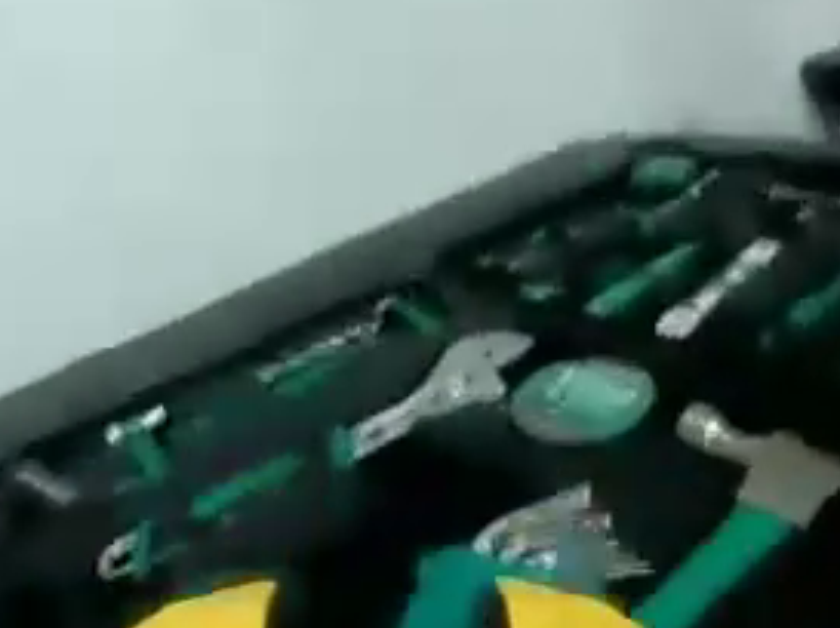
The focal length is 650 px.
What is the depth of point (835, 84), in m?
1.024
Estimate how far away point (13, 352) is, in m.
0.518
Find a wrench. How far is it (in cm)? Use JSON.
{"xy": [438, 386], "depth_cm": 27.0}
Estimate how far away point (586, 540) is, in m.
0.167
